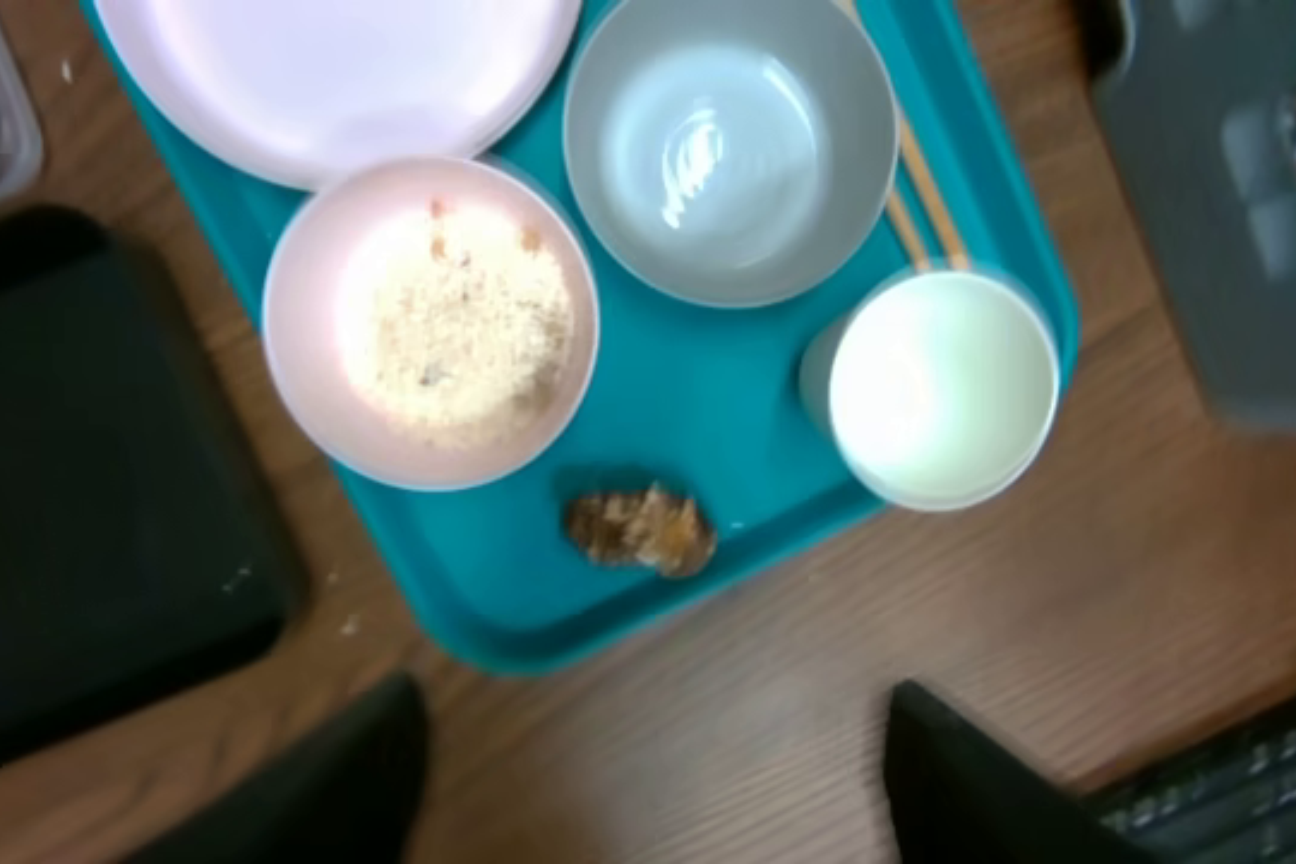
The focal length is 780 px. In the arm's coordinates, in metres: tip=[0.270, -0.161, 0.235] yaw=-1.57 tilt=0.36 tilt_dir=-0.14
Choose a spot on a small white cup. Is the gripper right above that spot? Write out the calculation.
Small white cup: pixel (930, 373)
Going straight down, the gripper lands at: (626, 456)
Error right in the image ≈ 0.097 m
Error up in the image ≈ 0.039 m
Image right, in the arm's axes = (cos(yaw), sin(yaw)) = (cos(-1.57), sin(-1.57)) = (0.001, -1.000)
Image up, in the arm's axes = (-sin(yaw), cos(yaw)) = (1.000, 0.001)
Move = error right × image right + error up × image up = 0.097 × (0.001, -1.000) + 0.039 × (1.000, 0.001) = (0.039, -0.097) m
Target = tip + move = (0.270, -0.161) + (0.039, -0.097) = (0.309, -0.258) m
Distance to move = √(0.039² + (-0.097)²) = 0.105 m
Lined up (within 0.02 m)? 0.105 ≥ 0.02, so no
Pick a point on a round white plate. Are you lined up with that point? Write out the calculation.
Round white plate: pixel (310, 87)
Going straight down, the gripper lands at: (626, 456)
Error right in the image ≈ -0.126 m
Error up in the image ≈ 0.147 m
Image right, in the arm's axes = (cos(yaw), sin(yaw)) = (cos(-1.57), sin(-1.57)) = (0.001, -1.000)
Image up, in the arm's axes = (-sin(yaw), cos(yaw)) = (1.000, 0.001)
Move = error right × image right + error up × image up = -0.126 × (0.001, -1.000) + 0.147 × (1.000, 0.001) = (0.147, 0.126) m
Target = tip + move = (0.270, -0.161) + (0.147, 0.126) = (0.417, -0.035) m
Distance to move = √(0.147² + 0.126²) = 0.194 m
Lined up (within 0.02 m)? 0.194 ≥ 0.02, so no
